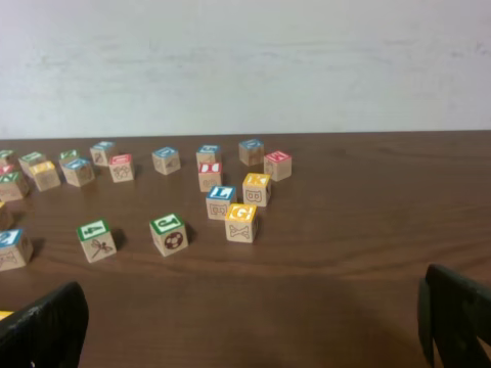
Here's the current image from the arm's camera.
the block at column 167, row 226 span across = 3.3 cm.
